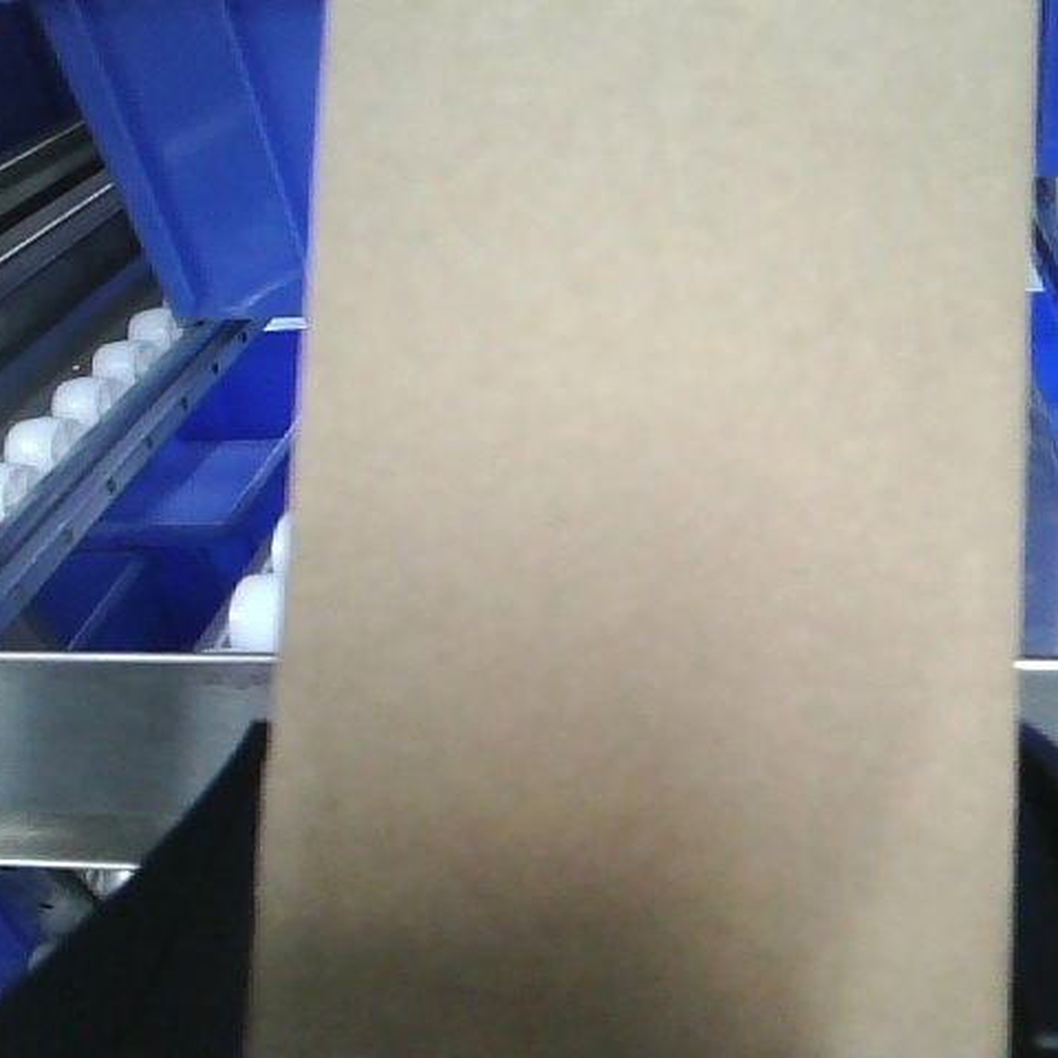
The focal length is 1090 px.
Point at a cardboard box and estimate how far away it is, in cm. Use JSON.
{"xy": [655, 441], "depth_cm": 8.0}
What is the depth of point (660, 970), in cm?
7.7
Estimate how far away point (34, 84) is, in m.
0.828
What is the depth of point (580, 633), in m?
0.081
